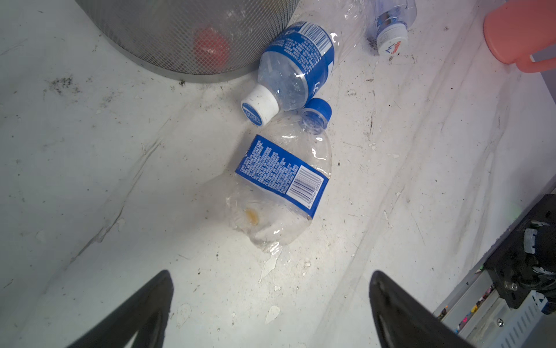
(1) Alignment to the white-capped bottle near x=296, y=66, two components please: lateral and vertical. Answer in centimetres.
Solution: Aligning the claw with the white-capped bottle near x=296, y=66 in the gripper's frame takes 2.2 cm to the right and 8.7 cm up.
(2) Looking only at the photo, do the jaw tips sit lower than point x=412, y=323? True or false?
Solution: False.
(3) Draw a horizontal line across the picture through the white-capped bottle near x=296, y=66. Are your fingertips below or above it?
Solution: The fingertips appear below the white-capped bottle near x=296, y=66 in the picture.
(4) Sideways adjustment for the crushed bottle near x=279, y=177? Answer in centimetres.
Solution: The off-center distance of the crushed bottle near x=279, y=177 from the gripper centerline is 0.8 cm to the right.
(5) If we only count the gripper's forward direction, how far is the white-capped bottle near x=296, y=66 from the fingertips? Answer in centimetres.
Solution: The forward distance from the fingertips along the tool axis to the white-capped bottle near x=296, y=66 is 12.4 cm.
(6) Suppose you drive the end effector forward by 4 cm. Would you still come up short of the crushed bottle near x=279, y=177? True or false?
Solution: True.
